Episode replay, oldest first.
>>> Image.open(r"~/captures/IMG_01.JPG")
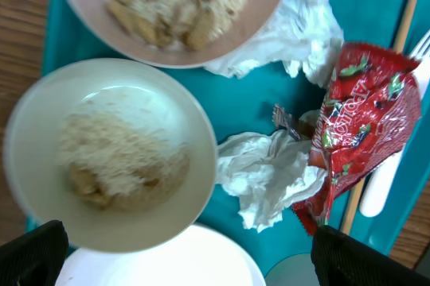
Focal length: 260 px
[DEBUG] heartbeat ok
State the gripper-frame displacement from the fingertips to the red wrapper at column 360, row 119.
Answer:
It needs 4.0 in to the right, 0.7 in up and 2.8 in forward.
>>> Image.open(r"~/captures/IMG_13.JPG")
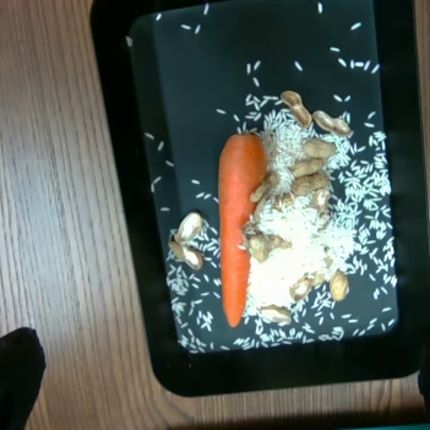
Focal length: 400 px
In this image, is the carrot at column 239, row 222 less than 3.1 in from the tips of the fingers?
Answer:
no
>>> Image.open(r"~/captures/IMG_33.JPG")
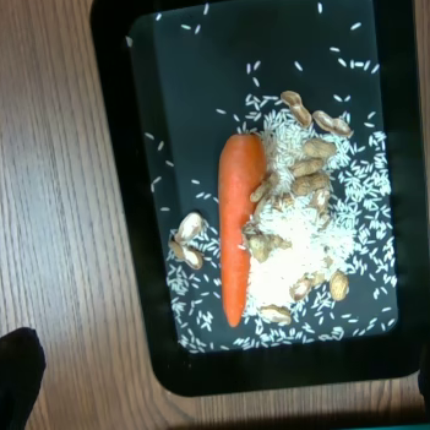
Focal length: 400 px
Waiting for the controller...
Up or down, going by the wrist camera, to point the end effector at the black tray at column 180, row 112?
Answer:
Nudge it up.
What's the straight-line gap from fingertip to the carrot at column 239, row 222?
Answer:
My estimate: 6.6 in.
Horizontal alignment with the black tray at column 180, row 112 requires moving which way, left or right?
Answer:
I'd say left.
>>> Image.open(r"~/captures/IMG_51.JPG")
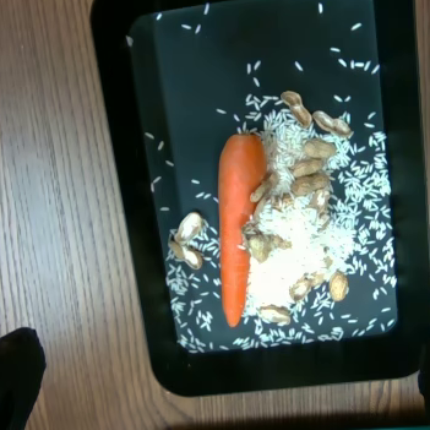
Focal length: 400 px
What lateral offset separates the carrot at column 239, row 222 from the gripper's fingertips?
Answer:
Roughly 0.2 in to the right for the carrot at column 239, row 222.
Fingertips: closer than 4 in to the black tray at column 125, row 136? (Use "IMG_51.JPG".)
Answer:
no
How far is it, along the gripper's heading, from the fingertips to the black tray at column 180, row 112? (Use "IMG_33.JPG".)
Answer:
Around 8.2 in to go.
